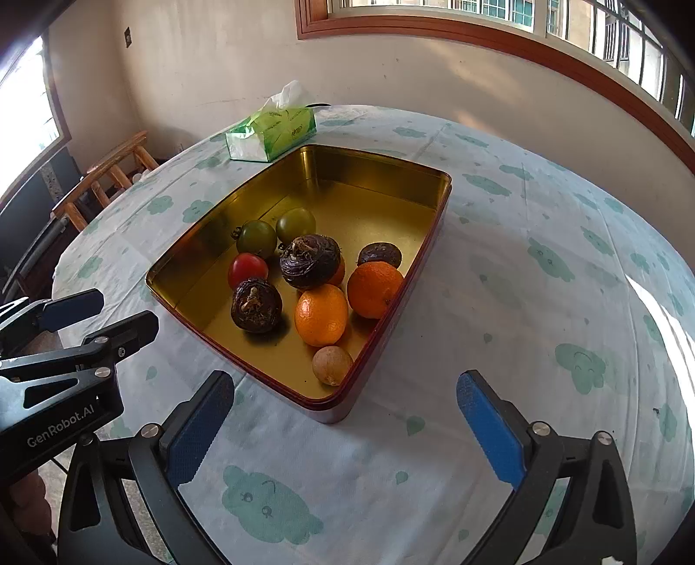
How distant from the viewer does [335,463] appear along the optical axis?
136mm

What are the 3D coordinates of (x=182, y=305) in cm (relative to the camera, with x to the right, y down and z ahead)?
(-14.5, 0.9, 20.8)

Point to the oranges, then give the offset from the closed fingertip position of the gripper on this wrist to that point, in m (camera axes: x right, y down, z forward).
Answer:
[321,314], offset (-0.015, -0.025, 0.034)

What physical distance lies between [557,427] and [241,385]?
0.232 m

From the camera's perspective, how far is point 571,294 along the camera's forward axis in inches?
7.76

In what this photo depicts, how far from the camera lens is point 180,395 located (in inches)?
6.34

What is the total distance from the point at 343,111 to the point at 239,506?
0.684 m

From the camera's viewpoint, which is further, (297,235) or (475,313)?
(297,235)

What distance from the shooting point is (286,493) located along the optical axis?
0.125m

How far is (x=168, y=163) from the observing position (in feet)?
1.419

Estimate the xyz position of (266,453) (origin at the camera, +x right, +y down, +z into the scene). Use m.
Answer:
(-0.049, 0.098, 0.140)

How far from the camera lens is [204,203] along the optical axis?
0.308 metres

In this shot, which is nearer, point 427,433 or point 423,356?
point 427,433

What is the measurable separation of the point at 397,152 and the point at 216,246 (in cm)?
29.4

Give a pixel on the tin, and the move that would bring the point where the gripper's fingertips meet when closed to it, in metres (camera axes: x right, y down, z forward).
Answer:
[382, 174], offset (0.039, -0.167, 0.137)

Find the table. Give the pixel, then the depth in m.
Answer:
(543, 278), 0.210 m

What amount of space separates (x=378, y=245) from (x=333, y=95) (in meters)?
0.856

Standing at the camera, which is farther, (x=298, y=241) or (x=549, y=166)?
(x=549, y=166)

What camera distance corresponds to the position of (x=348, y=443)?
0.472ft

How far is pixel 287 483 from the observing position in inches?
5.07
